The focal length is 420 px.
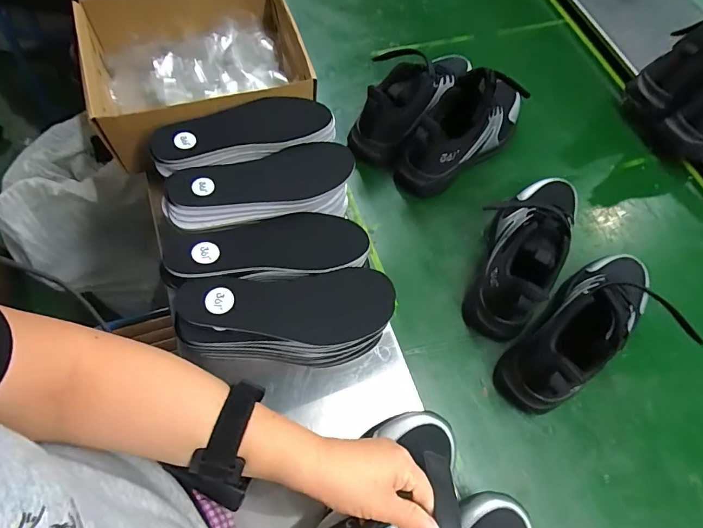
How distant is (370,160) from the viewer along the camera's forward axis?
61.1cm

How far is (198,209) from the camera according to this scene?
43.8cm

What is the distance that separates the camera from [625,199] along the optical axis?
2.080 feet

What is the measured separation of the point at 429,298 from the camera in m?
0.540

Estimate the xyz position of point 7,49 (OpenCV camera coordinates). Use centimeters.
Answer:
(-119.9, -74.3, 145.7)

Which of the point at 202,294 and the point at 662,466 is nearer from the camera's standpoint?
the point at 202,294

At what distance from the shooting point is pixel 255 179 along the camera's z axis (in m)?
0.466

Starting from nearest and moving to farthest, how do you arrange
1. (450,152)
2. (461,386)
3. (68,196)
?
1. (461,386)
2. (450,152)
3. (68,196)

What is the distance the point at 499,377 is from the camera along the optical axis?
502 mm

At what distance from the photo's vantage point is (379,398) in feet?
1.500

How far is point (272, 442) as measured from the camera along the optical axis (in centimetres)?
28.9

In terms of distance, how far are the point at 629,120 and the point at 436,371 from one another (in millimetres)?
567

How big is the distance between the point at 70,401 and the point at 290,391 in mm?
231

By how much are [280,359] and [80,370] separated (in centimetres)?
21.2

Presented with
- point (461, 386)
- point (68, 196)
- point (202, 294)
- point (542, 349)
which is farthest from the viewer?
point (68, 196)

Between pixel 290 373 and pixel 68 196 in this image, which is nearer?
pixel 290 373

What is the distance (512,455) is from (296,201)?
0.368 metres

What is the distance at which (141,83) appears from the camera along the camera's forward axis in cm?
58.0

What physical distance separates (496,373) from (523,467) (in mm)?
104

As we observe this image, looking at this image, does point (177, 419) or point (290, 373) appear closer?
point (177, 419)

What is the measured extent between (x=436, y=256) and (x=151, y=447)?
40.2 centimetres

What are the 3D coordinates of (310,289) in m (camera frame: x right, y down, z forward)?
(-0.042, 0.027, 0.429)

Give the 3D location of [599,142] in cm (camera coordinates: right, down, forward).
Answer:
(39.7, -19.3, 68.0)
